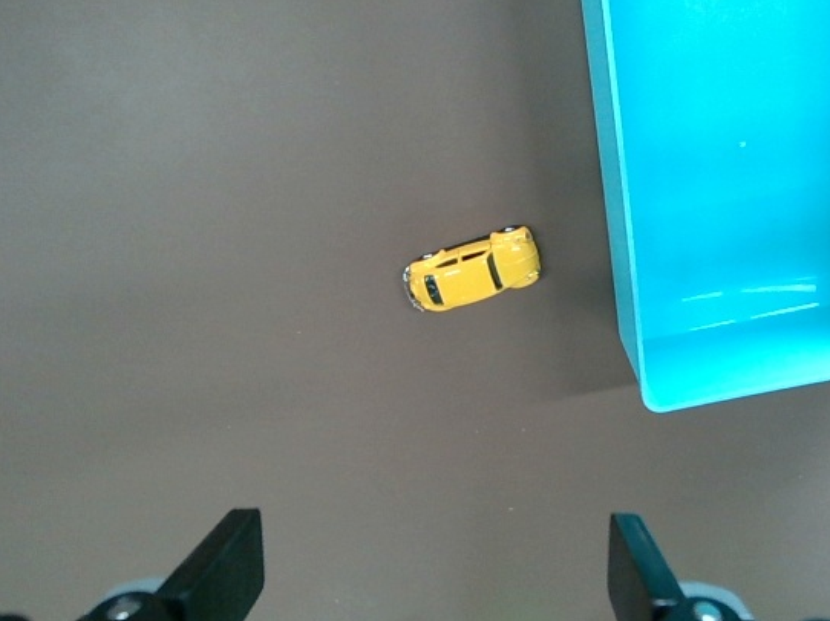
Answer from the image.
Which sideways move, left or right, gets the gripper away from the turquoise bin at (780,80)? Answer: Left.
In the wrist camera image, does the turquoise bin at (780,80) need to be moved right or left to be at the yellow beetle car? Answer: Left.
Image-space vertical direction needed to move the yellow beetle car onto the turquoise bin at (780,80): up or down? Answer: Up.
